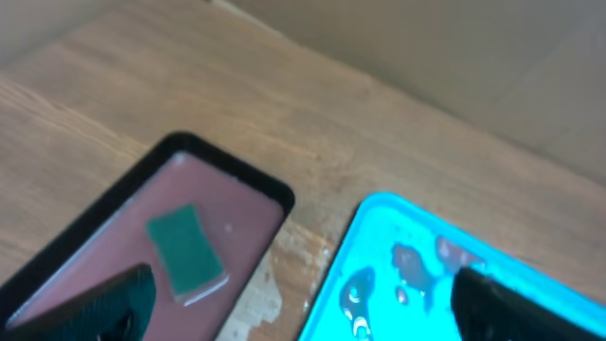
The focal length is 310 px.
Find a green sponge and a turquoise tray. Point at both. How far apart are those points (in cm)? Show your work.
Green sponge: pixel (186, 251), depth ≈ 32.5 cm
Turquoise tray: pixel (380, 227), depth ≈ 42.9 cm
Gap in the image plane ≈ 23.1 cm
Depth gap = 42.9 - 32.5 = 10.4 cm
Total distance = √(gap in the image plane² + depth gap²) = √(23.1² + 10.4²) = 25.3 cm
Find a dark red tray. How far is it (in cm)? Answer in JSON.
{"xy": [113, 256], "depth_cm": 33.0}
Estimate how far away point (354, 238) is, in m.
0.409
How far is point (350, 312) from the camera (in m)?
0.356
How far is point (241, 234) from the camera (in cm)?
37.8
